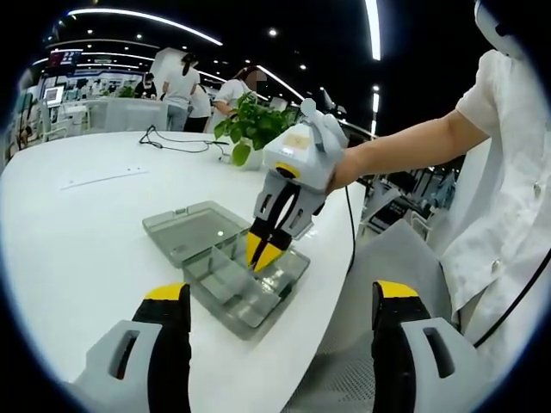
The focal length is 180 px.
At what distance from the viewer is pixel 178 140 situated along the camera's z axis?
2.646ft

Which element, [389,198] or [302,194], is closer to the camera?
[302,194]

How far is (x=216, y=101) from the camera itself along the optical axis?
1.255 meters

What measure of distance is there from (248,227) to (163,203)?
20.1 centimetres

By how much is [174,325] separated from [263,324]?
0.175 m

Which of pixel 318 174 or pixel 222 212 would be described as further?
pixel 222 212

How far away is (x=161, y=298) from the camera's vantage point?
2.77 inches

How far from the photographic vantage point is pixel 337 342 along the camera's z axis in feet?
0.649

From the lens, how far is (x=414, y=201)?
7.670ft

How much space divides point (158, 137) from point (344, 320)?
1060mm

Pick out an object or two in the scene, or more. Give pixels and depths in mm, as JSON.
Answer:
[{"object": "box", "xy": [219, 289], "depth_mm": 221}, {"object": "green plant", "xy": [254, 125], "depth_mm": 641}]

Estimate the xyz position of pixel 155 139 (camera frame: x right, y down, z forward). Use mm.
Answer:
(-615, -327, 703)

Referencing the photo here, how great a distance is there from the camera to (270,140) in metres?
0.676

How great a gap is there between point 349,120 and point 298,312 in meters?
5.869

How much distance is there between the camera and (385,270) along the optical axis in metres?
0.284

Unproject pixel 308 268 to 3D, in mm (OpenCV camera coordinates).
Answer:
(56, 122, 331)

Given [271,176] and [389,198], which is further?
[389,198]

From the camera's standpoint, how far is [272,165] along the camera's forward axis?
0.611 ft
